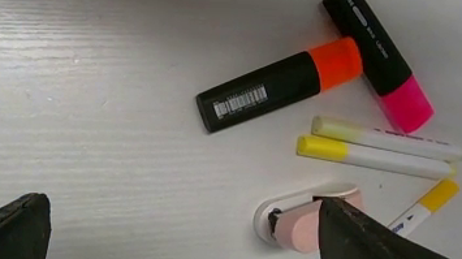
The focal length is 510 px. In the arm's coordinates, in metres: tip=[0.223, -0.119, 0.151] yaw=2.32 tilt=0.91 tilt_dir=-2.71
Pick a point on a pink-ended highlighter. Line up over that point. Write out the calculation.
Pink-ended highlighter: pixel (401, 98)
Where the gripper would land: (97, 170)
Gap right in the image: about 0.192 m
Gap up in the image: about 0.042 m
Image right, in the arm's axes = (cos(yaw), sin(yaw)) = (cos(2.32), sin(2.32)) = (-0.681, 0.732)
Image up, in the arm's axes = (-sin(yaw), cos(yaw)) = (-0.732, -0.681)
Move = gap right * image right + gap up * image up = 0.192 * (-0.681, 0.732) + 0.042 * (-0.732, -0.681) = (-0.161, 0.112) m
Target = tip + move = (0.223, -0.119) + (-0.161, 0.112) = (0.062, -0.007) m
Distance to move = sqrt((-0.161)^2 + 0.112^2) = 0.196 m
Already lined up (within 0.02 m)? 0.196 >= 0.02, so no
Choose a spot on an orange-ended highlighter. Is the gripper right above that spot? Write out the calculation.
Orange-ended highlighter: pixel (323, 67)
Where the gripper would land: (97, 170)
Gap right in the image: about 0.132 m
Gap up in the image: about 0.060 m
Image right, in the arm's axes = (cos(yaw), sin(yaw)) = (cos(2.32), sin(2.32)) = (-0.681, 0.732)
Image up, in the arm's axes = (-sin(yaw), cos(yaw)) = (-0.732, -0.681)
Move = gap right * image right + gap up * image up = 0.132 * (-0.681, 0.732) + 0.060 * (-0.732, -0.681) = (-0.134, 0.056) m
Target = tip + move = (0.223, -0.119) + (-0.134, 0.056) = (0.089, -0.063) m
Distance to move = sqrt((-0.134)^2 + 0.056^2) = 0.145 m
Lined up (within 0.02 m)? 0.145 >= 0.02, so no
